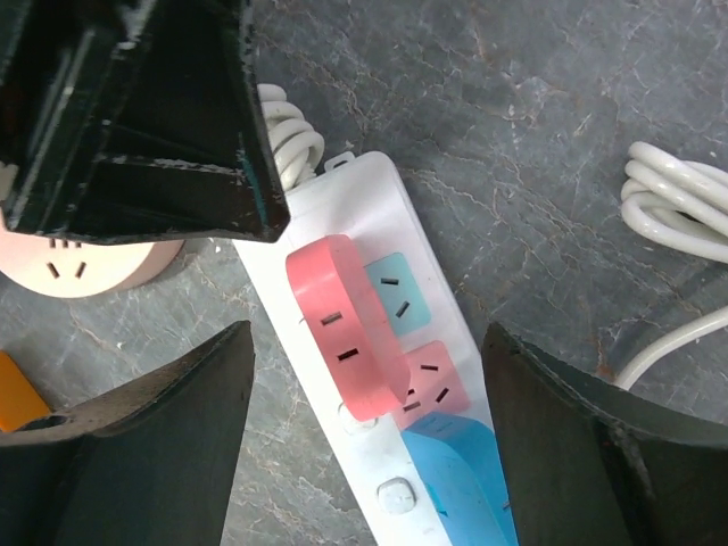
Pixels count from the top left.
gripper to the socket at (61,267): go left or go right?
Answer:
left
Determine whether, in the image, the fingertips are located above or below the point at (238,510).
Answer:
above
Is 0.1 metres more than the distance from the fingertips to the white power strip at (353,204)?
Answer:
yes
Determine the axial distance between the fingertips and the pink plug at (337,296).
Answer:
approx. 13 millimetres
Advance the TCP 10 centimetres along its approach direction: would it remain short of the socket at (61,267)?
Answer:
no
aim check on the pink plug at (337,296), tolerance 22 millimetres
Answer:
yes
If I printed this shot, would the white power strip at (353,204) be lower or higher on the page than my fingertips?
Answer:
higher
